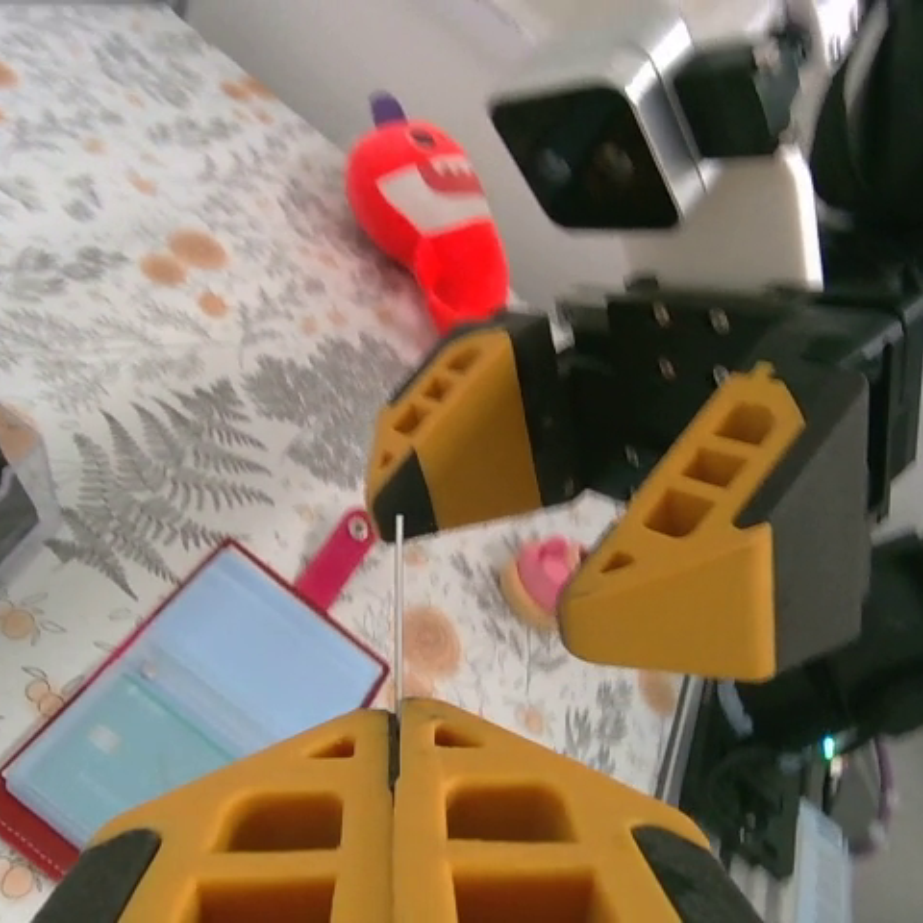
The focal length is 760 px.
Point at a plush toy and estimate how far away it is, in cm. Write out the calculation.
Pixel: (418, 200)
Endpoints: (380, 245), (475, 174)
Apparent span = sqrt((475 - 380)**2 + (245 - 174)**2) = 119 px
True span ~ 9.2 cm
Depth = focal length * true span / apparent span = 760 * 9.2 / 119 = 58.8 cm
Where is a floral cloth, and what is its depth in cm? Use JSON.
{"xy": [60, 191], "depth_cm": 48.6}
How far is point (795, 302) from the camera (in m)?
0.169
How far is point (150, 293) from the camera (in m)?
0.466
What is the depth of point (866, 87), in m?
0.191
